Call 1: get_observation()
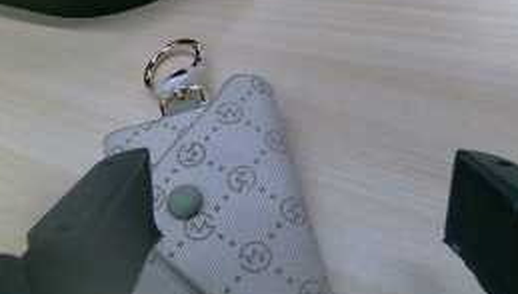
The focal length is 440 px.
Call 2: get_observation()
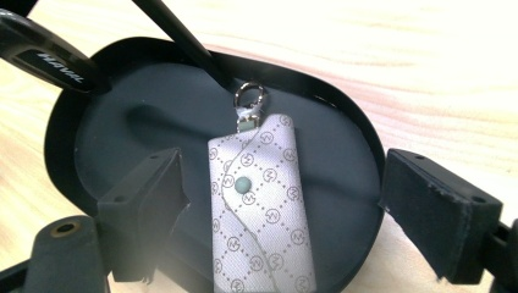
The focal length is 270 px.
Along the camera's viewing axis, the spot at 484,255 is six centimetres out.
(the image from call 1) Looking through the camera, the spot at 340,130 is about sixteen centimetres away.
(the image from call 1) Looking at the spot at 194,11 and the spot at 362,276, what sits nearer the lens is the spot at 362,276.
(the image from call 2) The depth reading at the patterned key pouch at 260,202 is sixteen centimetres.
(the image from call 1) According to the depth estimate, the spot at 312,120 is seventeen centimetres from the camera.
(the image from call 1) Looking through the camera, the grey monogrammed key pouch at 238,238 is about twelve centimetres away.
